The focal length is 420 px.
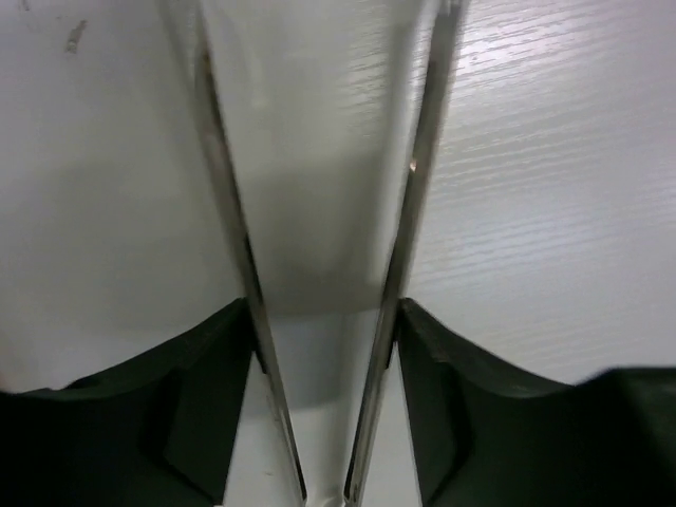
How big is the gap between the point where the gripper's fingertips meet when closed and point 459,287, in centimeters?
5.1

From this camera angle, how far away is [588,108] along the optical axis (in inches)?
5.21

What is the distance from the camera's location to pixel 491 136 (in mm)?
133

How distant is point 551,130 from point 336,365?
114 millimetres

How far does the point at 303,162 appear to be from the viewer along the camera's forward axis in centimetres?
13.1

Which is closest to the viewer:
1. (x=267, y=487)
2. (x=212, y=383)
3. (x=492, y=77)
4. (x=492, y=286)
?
(x=212, y=383)

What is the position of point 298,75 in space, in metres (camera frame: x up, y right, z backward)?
(0.052, -0.013, -0.121)

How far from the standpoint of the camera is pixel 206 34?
115 millimetres

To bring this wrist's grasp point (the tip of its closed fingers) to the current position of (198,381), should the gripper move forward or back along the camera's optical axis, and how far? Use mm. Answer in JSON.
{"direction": "back", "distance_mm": 57}

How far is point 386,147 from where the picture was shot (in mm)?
131

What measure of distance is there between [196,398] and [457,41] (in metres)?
0.119

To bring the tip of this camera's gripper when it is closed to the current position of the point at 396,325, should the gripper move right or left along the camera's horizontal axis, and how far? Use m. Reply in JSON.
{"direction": "right", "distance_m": 0.026}

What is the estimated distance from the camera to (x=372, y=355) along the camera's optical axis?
16.3 cm

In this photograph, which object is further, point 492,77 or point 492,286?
point 492,286

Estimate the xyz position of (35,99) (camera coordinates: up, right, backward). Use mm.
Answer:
(44, -87, -117)

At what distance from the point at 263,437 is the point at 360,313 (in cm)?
7.2

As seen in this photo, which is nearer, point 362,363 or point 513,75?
point 513,75

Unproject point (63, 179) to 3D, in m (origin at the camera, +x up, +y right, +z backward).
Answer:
(0.023, -0.085, -0.126)

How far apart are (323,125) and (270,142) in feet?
0.056

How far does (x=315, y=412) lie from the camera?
6.76 inches

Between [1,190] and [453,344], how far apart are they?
0.458 feet

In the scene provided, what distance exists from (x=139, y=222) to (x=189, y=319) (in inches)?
1.53

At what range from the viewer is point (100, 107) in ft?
0.391

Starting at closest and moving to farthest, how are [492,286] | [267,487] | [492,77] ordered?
[492,77], [492,286], [267,487]

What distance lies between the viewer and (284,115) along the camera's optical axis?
12.5 centimetres

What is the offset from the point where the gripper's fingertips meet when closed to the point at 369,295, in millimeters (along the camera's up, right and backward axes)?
(3, 17, -3)
